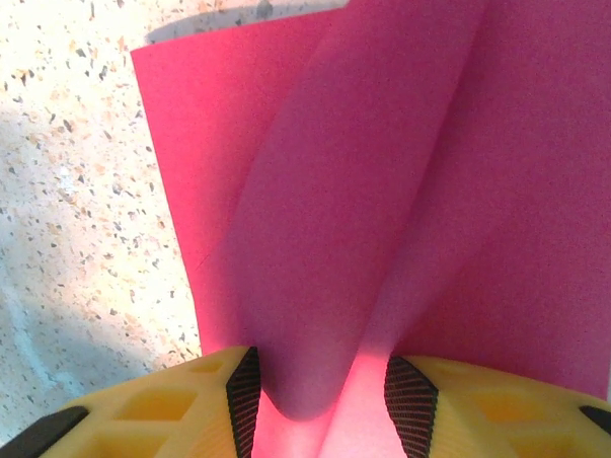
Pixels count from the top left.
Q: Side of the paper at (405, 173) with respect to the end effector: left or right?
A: Right.
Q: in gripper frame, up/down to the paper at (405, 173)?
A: Up by 4.7 centimetres.
